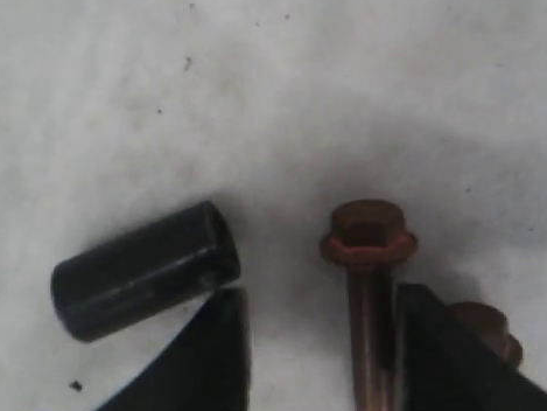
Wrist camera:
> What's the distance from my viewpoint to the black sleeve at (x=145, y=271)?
Roughly 113 mm.
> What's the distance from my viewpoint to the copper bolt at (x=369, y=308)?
Roughly 118 mm.
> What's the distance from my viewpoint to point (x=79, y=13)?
Roughly 118 mm.
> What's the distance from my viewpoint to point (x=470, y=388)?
Roughly 78 mm.
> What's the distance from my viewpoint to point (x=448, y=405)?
Roughly 80 mm.
